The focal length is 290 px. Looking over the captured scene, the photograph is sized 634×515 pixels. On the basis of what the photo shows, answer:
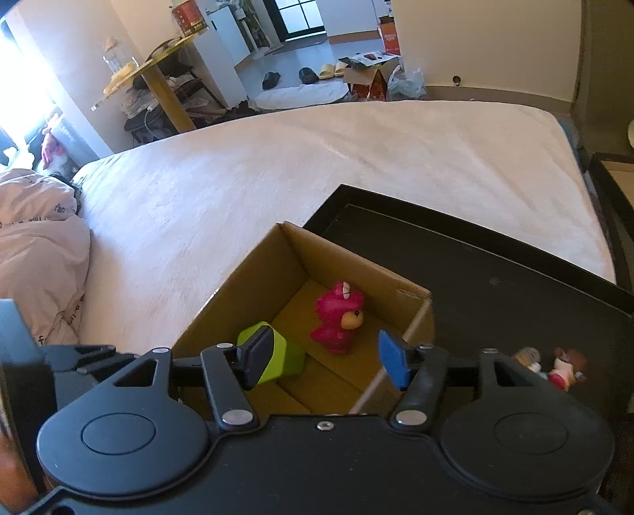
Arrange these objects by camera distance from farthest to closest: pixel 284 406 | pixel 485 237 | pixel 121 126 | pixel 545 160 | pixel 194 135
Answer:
pixel 121 126
pixel 194 135
pixel 545 160
pixel 485 237
pixel 284 406

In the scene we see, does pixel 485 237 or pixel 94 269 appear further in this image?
pixel 94 269

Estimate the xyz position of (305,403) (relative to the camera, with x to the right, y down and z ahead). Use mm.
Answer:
(-20, 141, 267)

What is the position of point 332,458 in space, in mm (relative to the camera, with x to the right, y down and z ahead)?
(1, 36, 46)

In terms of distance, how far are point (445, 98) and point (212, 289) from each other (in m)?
1.422

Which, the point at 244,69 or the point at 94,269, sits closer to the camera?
the point at 94,269

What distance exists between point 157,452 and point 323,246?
225mm

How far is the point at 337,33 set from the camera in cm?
214.9

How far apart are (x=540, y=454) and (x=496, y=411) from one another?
0.055 feet

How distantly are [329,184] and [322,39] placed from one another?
2931 millimetres

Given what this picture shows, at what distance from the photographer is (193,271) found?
0.430m

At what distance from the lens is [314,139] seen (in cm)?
53.7

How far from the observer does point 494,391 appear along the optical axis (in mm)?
60

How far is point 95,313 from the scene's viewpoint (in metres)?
0.465

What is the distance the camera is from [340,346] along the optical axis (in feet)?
0.881

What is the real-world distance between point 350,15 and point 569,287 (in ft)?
9.177

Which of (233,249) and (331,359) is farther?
(233,249)

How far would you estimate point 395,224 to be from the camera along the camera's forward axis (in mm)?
373

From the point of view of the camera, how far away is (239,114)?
168.1 cm

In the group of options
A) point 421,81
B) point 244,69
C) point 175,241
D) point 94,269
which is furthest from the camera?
point 244,69

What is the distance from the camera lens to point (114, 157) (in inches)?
37.56

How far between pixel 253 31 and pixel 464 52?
2560mm

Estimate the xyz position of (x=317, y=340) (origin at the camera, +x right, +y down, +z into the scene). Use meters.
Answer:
(-0.007, 0.075, 0.270)
